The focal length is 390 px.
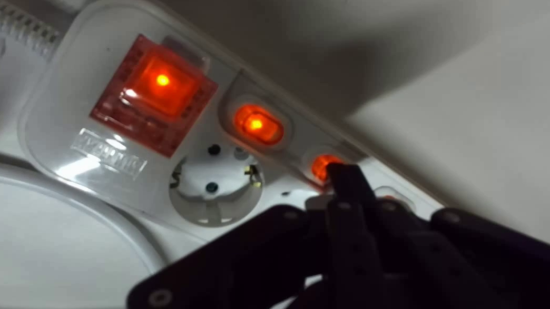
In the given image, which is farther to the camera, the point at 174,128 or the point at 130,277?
the point at 130,277

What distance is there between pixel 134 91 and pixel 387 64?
0.127 meters

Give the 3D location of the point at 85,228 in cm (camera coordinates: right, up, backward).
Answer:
(-9.5, -3.7, -19.4)

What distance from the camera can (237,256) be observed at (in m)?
0.101

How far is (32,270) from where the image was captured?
0.645 ft

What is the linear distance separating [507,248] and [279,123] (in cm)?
8.9

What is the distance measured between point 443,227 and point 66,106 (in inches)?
5.13

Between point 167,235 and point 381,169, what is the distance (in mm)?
116

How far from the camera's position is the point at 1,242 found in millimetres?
187

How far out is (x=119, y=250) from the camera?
204 mm

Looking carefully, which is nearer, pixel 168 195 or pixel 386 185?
pixel 168 195

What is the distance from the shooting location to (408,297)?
0.090m

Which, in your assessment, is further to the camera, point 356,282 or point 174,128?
point 174,128

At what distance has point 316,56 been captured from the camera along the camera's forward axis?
0.618 ft

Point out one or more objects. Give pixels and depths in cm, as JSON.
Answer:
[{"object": "small oval switch", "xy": [259, 124], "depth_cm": 15.5}, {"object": "round socket", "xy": [215, 187], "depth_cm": 17.9}, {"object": "red square rocker", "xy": [162, 87], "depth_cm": 13.9}]

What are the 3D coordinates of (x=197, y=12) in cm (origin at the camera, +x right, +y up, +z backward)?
(-3.4, 6.2, -16.8)

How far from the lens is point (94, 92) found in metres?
0.134

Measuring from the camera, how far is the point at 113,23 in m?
0.126
